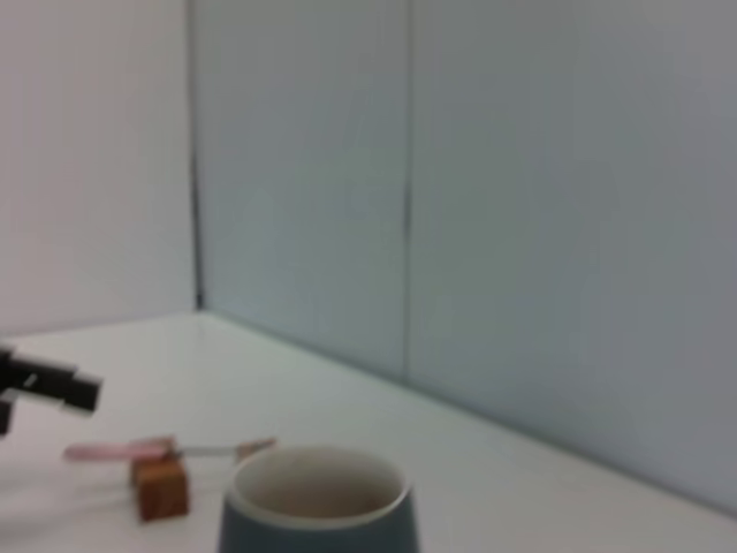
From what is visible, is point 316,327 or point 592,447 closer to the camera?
point 592,447

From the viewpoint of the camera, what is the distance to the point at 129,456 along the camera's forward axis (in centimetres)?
43.3

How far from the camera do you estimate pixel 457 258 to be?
0.616m

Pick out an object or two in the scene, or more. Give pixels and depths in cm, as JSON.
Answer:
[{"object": "spoon", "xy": [165, 451], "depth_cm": 44.5}]

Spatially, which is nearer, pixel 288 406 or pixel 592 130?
pixel 592 130

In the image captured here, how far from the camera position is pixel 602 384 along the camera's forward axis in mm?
525

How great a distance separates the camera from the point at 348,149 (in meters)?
0.704

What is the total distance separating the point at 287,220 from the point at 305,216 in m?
0.035

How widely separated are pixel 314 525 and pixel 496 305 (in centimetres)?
35.8

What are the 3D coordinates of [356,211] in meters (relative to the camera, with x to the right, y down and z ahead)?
(-0.020, -0.068, 0.708)

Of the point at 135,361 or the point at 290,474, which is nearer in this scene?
the point at 290,474

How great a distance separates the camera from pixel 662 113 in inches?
18.24

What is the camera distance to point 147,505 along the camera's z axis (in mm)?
419

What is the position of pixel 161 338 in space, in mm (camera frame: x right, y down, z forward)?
(-253, 71, 827)

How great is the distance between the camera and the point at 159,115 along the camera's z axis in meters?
0.886

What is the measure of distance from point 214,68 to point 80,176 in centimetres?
20.8

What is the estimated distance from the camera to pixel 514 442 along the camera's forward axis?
564 mm

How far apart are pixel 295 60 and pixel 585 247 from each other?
15.43 inches
